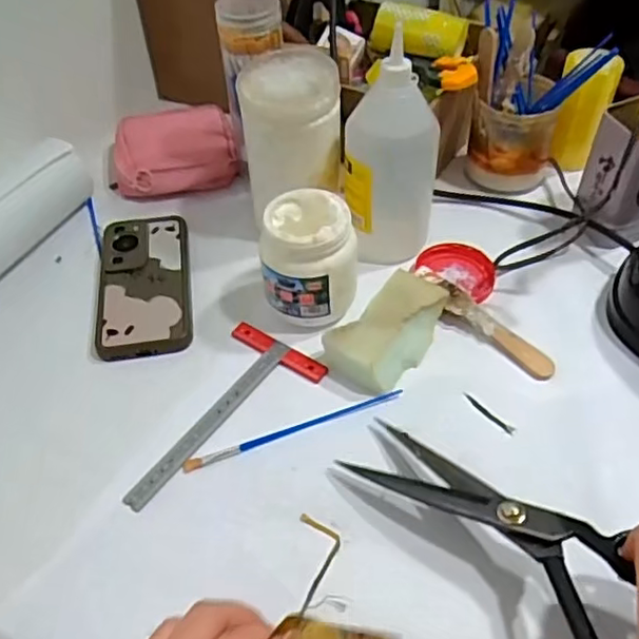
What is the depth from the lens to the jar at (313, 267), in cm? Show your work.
Opposite edges: (307, 188), (307, 327)
Actual size across the line of sight ≈ 11.2 cm
Size in pixels = 327 - 188 = 139 px
Focal length ≈ 660 px
Depth = focal length × actual size / size in pixels = 660 × 11.2 / 139 = 53.2 cm
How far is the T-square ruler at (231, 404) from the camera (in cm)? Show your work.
Opposite edges: (123, 502), (319, 361)
Actual size across the line of sight ≈ 17.9 cm
Size in pixels = √((319 - 123)² + (502 - 361)²) = 241 px
Depth = focal length × actual size / size in pixels = 660 × 17.9 / 241 = 49.0 cm
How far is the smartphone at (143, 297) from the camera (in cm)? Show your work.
Opposite edges: (143, 218), (143, 356)
Actual size across the line of sight ≈ 12.2 cm
Size in pixels = 356 - 218 = 138 px
Depth = focal length × actual size / size in pixels = 660 × 12.2 / 138 = 58.3 cm
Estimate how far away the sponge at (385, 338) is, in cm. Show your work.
Opposite edges: (340, 378), (443, 287)
Actual size across the line of sight ≈ 10.9 cm
Size in pixels = √((443 - 340)² + (378 - 287)²) = 137 px
Depth = focal length × actual size / size in pixels = 660 × 10.9 / 137 = 52.5 cm
